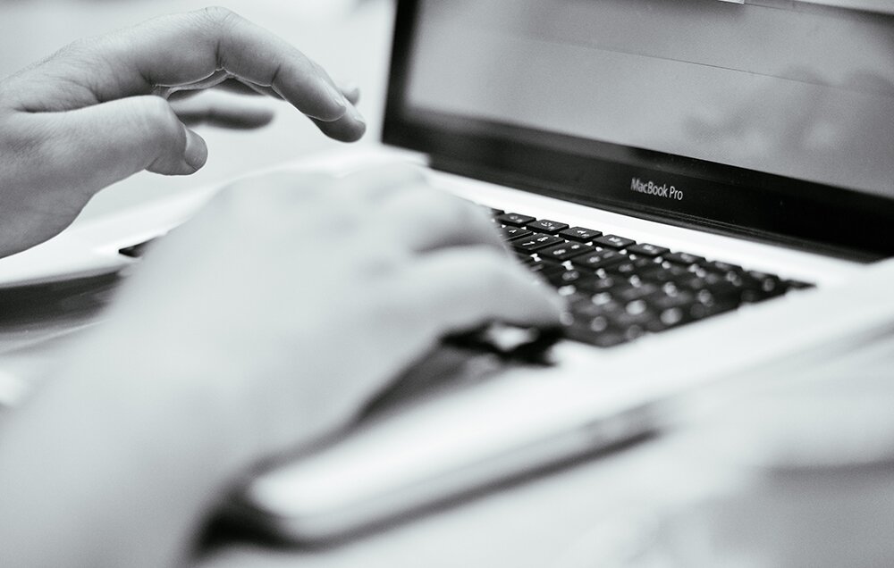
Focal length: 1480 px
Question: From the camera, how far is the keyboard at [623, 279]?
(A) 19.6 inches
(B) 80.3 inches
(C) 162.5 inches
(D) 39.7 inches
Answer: (A) 19.6 inches

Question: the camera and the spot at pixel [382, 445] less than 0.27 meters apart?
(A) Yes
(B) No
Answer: (B) No

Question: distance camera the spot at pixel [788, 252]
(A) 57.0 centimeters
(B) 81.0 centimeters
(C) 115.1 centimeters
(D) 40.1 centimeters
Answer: (A) 57.0 centimeters

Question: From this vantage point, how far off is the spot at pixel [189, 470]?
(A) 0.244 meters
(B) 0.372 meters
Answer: (B) 0.372 meters

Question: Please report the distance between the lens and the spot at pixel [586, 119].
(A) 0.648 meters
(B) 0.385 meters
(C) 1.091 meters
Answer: (A) 0.648 meters

